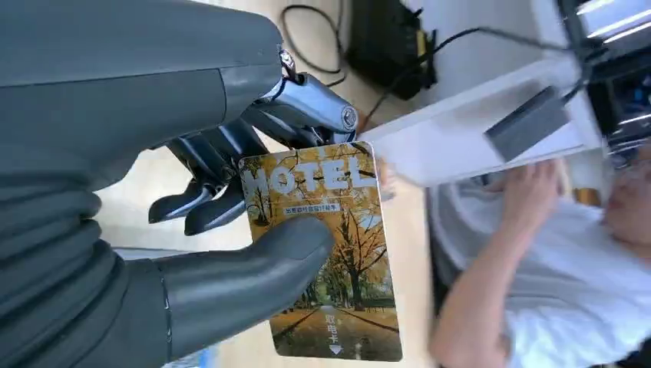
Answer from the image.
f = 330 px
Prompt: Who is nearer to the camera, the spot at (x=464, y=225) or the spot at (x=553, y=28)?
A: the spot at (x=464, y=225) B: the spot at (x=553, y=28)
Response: B

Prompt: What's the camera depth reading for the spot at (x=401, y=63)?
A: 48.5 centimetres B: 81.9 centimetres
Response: A

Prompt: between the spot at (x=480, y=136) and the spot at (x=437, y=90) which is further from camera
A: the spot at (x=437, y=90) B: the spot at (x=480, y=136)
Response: A

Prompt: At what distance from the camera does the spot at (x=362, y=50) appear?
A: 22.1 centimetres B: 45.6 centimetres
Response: B

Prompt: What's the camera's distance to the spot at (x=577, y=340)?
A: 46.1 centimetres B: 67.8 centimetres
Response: A

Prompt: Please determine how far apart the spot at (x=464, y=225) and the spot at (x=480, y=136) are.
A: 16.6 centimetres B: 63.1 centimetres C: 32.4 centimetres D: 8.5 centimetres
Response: C

